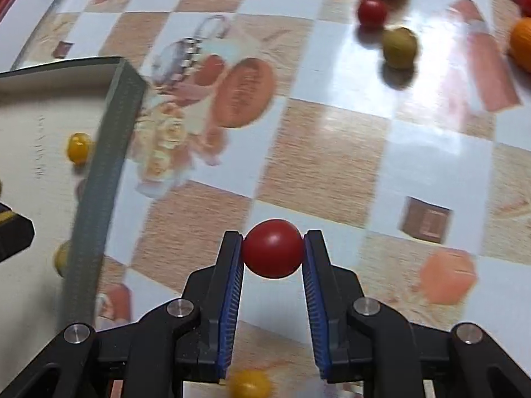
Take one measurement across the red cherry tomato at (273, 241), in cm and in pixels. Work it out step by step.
True size ≈ 2.1 cm
Endpoints: (273, 219), (273, 279)
Apparent size = 279 - 219 = 60 px
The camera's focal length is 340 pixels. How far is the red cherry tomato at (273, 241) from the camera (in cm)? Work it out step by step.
Distance from the camera = focal length · true size / apparent size = 340 · 2.1 / 60 = 11.9 cm
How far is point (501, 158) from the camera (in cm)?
16.3
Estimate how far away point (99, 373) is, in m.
0.06
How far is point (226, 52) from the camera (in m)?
0.24
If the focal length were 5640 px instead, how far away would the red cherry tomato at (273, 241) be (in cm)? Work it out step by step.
Distance from the camera = focal length · true size / apparent size = 5640 · 2.1 / 60 = 197.4 cm
